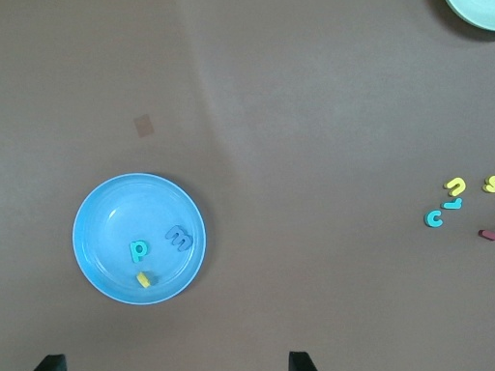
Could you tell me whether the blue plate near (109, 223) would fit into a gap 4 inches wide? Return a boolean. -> false
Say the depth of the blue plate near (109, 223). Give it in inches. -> Its depth is about 23 inches.
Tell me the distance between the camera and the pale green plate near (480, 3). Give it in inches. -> The pale green plate near (480, 3) sits about 20 inches away.
